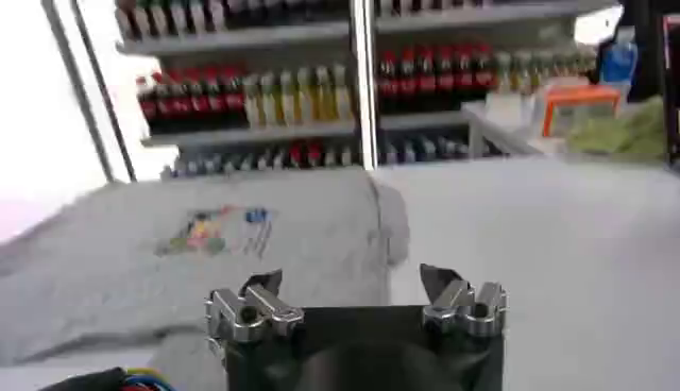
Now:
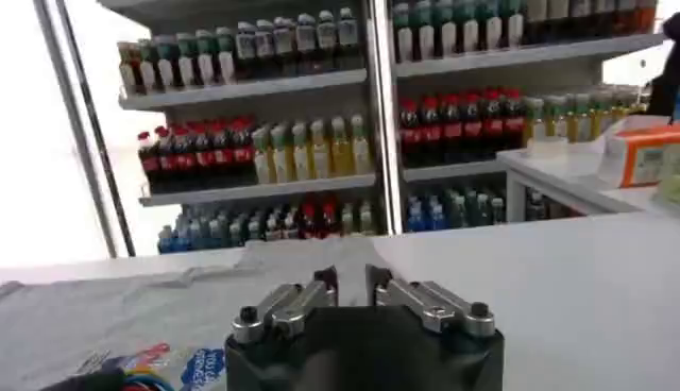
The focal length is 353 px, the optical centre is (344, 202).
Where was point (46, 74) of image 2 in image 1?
out of view
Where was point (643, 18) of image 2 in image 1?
out of view
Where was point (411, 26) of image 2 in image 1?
out of view
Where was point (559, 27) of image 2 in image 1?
out of view
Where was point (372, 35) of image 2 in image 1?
out of view
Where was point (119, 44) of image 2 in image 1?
out of view
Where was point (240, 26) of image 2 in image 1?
out of view
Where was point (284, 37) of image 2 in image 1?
out of view
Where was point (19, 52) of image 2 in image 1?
out of view
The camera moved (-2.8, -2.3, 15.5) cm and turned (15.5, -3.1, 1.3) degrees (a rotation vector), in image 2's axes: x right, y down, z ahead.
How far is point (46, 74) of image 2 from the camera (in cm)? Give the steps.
In image 1: out of view, so can't triangulate
Estimated depth ≈ 181.8 cm
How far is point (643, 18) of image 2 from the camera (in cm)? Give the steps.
In image 1: out of view, so can't triangulate
Estimated depth ≈ 114.3 cm
